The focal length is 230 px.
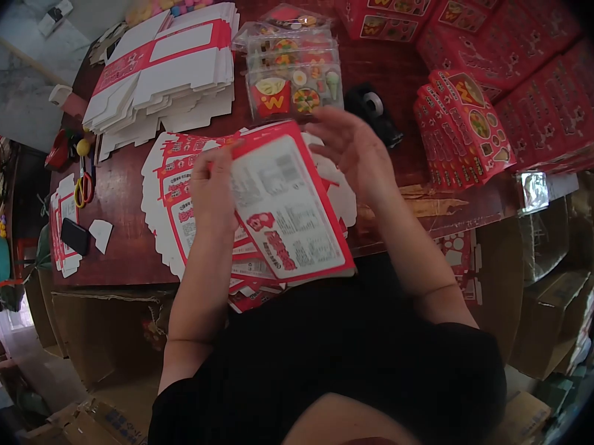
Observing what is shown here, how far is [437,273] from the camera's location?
0.303 metres

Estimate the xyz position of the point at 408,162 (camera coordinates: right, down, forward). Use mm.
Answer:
(245, -131, 447)

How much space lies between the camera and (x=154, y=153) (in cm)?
42.1

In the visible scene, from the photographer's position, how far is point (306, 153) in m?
0.251

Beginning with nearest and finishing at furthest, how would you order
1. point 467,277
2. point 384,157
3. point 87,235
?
1. point 384,157
2. point 87,235
3. point 467,277

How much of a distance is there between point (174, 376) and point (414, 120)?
2.167 ft

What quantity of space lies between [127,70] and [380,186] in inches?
25.99

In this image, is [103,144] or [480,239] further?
[480,239]

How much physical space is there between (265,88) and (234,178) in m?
0.270

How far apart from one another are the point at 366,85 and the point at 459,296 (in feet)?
1.408

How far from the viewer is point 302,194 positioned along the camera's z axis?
26.9 centimetres

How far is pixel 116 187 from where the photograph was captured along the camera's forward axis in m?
0.462

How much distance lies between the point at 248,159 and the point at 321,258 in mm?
161

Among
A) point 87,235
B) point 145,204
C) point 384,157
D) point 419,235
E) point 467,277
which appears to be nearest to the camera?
point 384,157

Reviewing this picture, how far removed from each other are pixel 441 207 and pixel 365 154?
322 millimetres

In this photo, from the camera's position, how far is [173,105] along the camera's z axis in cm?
46.2

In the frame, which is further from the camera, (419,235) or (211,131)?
(211,131)

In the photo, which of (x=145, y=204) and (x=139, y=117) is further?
(x=139, y=117)

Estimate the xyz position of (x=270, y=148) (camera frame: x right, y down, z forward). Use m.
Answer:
(-0.030, -0.084, 0.248)

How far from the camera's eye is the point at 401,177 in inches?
17.61

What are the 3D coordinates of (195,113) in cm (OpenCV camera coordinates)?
(-24.2, -26.2, 46.3)

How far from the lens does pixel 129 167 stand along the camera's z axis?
46.7 cm

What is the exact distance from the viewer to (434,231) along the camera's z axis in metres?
0.445
